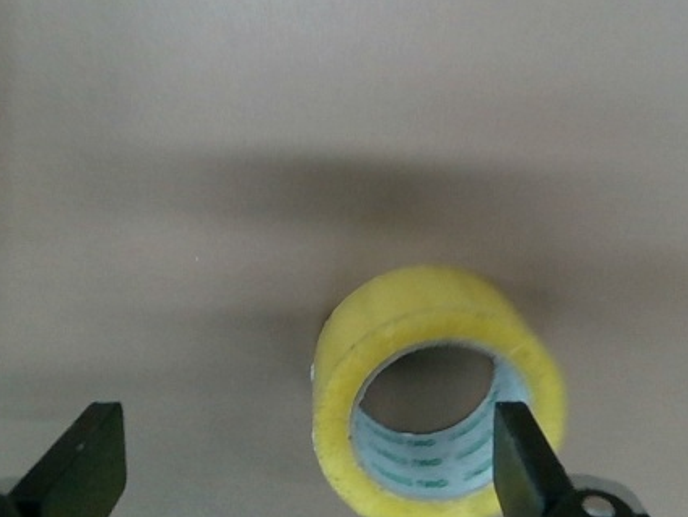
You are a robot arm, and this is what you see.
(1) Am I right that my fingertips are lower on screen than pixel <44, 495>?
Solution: no
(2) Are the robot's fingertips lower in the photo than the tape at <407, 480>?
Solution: no
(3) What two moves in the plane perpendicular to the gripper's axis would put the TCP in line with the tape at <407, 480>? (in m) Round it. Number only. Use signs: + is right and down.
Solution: [0.04, 0.08]
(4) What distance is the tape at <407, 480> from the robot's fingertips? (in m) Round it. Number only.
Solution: 0.14
